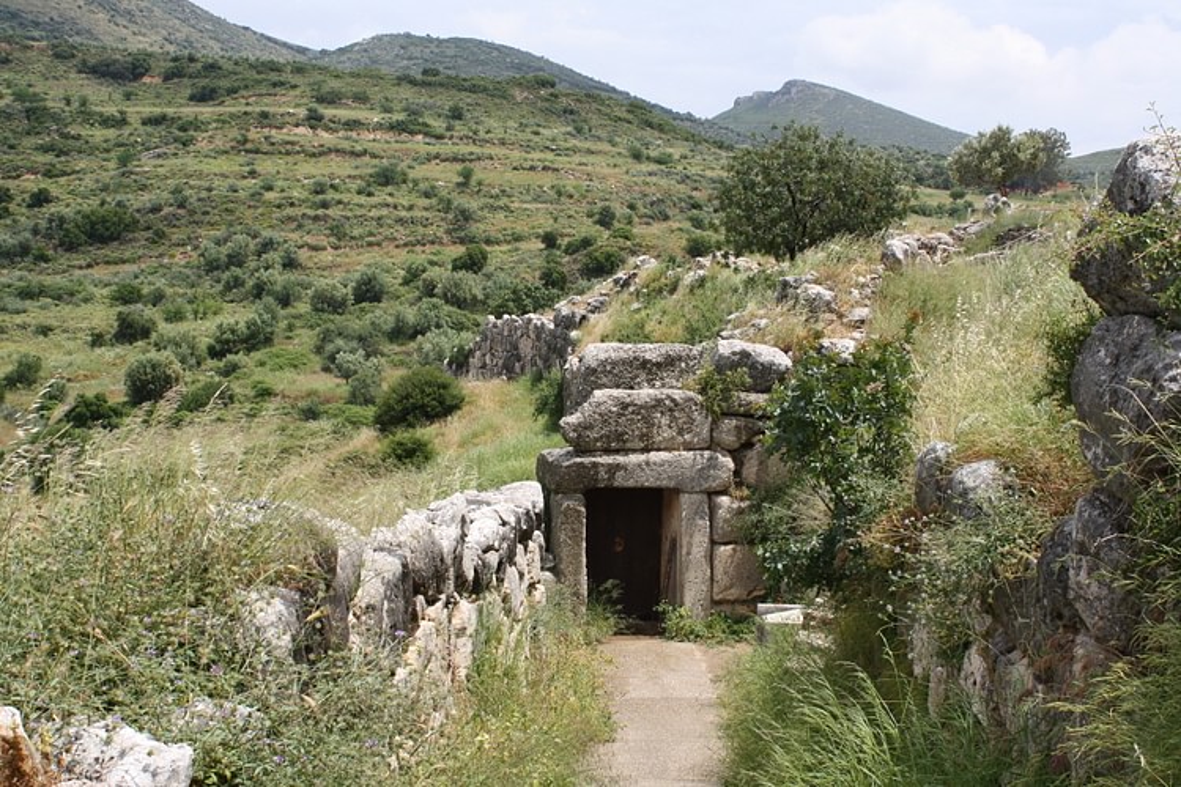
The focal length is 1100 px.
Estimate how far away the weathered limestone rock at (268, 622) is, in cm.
371.7
